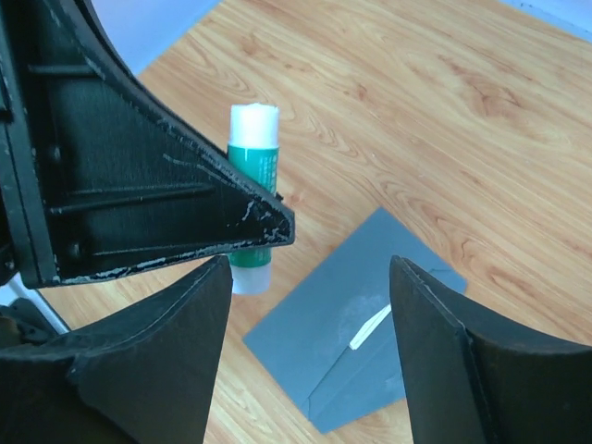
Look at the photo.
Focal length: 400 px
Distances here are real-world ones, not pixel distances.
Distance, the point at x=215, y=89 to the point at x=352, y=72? 7.7in
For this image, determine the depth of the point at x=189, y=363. 4.0in
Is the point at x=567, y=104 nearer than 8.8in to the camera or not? no
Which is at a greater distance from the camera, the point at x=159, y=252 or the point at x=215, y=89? the point at x=215, y=89
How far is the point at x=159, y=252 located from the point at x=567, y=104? 21.3in
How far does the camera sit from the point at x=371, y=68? 21.3in
